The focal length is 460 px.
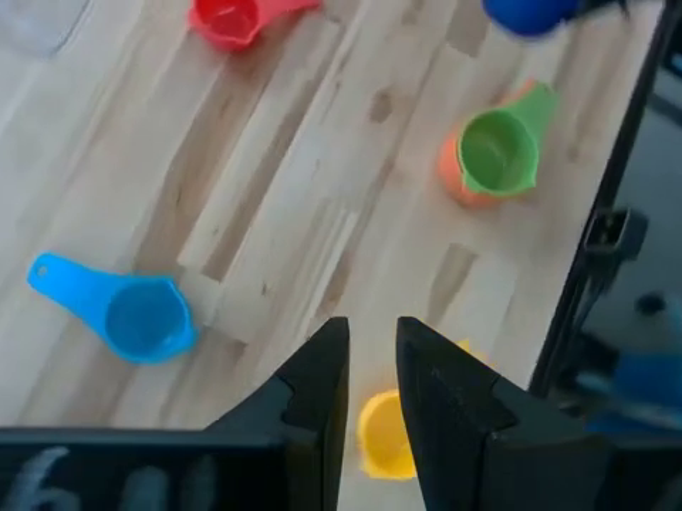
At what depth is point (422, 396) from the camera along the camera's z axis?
0.085 metres

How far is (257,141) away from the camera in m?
0.430

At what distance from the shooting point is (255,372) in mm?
409

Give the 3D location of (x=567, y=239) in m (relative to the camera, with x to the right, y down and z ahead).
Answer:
(0.239, -0.017, 0.486)

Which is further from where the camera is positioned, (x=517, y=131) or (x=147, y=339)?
(x=517, y=131)

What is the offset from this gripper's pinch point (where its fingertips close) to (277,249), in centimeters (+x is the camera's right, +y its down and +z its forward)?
(-6.7, -2.6, 31.4)

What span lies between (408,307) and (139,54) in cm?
34.2

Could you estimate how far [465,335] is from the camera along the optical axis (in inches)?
17.80

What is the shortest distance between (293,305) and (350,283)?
5.7cm

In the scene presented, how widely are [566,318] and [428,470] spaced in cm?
44.6

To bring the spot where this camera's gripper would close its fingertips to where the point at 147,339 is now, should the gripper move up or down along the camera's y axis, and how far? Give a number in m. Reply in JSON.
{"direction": "down", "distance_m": 0.049}

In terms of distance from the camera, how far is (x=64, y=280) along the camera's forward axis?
358 mm

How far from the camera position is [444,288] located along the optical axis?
45.3cm

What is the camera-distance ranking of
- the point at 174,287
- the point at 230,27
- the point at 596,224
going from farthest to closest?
the point at 596,224 > the point at 230,27 > the point at 174,287

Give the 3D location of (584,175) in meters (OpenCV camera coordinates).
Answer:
(0.263, -0.087, 0.499)

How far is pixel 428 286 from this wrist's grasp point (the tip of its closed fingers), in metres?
0.349

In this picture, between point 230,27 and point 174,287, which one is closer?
point 174,287

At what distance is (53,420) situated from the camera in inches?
14.64

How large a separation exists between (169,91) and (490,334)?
0.384 metres

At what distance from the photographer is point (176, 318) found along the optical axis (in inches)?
14.74

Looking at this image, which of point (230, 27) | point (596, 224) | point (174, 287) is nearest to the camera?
point (174, 287)

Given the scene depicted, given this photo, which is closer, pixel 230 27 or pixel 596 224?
pixel 230 27

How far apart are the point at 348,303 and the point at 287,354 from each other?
73mm

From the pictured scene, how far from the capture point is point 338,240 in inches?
17.18

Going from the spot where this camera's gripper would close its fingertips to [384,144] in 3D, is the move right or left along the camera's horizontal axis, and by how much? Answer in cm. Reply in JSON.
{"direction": "right", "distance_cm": 3.4}

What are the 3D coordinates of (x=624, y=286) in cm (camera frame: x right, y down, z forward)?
(89.2, 9.6, 144.7)

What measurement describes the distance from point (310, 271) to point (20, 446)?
394mm
